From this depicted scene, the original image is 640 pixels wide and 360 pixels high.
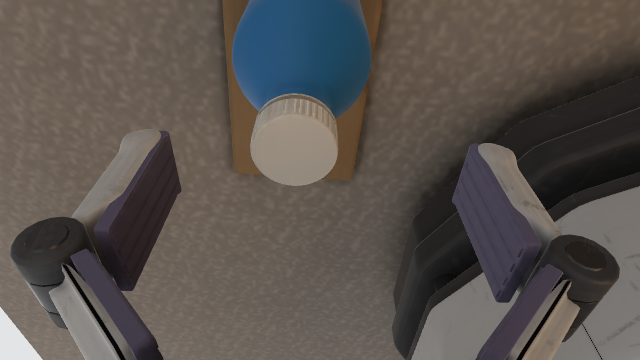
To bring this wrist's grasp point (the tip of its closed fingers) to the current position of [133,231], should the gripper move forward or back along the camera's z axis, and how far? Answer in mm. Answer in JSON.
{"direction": "back", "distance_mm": 31}

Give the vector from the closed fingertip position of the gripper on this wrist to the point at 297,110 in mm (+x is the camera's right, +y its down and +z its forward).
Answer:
(-7, -19, 1)

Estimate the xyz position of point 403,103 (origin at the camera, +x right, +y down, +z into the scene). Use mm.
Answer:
(82, -75, 393)

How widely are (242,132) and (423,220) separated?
0.21 m

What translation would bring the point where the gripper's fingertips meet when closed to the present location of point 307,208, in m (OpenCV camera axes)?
(-0.015, 0.039, 0.347)

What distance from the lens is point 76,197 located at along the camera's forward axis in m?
0.47

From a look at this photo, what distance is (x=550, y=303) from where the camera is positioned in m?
0.08

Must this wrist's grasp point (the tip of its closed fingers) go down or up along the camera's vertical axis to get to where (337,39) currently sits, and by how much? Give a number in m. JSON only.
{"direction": "up", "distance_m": 0.057}

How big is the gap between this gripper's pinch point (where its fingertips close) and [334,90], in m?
0.05

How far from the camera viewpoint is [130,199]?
10.4cm

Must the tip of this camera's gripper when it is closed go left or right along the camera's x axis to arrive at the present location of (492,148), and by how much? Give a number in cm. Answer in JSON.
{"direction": "right", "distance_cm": 5.4}

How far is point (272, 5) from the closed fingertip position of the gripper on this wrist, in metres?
0.09

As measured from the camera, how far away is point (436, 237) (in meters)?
0.38

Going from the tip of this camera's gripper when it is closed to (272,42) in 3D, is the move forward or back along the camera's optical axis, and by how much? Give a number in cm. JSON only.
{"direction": "forward", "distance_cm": 3.6}

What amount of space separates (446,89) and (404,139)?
2.58 inches

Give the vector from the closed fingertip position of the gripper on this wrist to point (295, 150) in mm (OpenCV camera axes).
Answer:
(-9, -6, 8)

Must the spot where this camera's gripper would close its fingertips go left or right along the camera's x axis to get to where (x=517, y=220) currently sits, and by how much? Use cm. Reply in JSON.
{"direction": "right", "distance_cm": 5.0}

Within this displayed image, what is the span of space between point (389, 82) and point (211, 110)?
0.576 ft

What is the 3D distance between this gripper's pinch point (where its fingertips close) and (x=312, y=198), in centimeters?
33.8

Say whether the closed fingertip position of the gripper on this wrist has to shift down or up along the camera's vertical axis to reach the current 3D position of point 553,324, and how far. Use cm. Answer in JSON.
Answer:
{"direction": "down", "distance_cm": 3.6}
